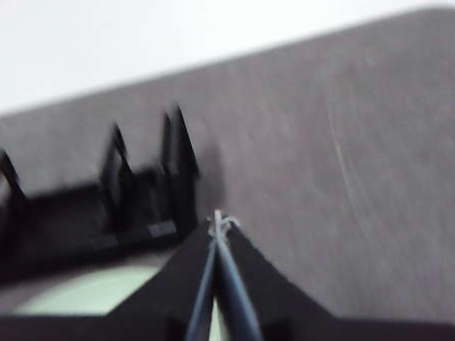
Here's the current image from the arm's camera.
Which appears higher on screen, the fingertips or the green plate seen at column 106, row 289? In the picture, the fingertips appear higher than the green plate seen at column 106, row 289.
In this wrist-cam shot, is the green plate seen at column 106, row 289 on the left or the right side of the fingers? Left, judging by the image.
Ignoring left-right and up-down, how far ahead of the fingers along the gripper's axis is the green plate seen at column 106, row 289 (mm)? 182 mm in the pointing direction.
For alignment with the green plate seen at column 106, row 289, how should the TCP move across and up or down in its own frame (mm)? Move the gripper 91 mm left and 171 mm down.
